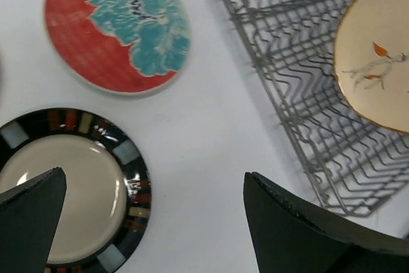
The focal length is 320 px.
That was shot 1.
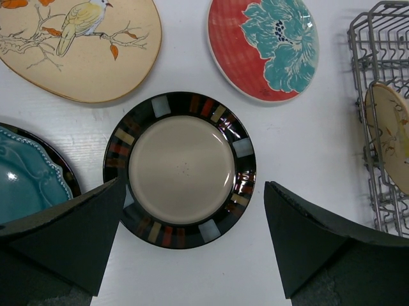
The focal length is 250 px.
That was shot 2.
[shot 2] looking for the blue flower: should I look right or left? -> Right
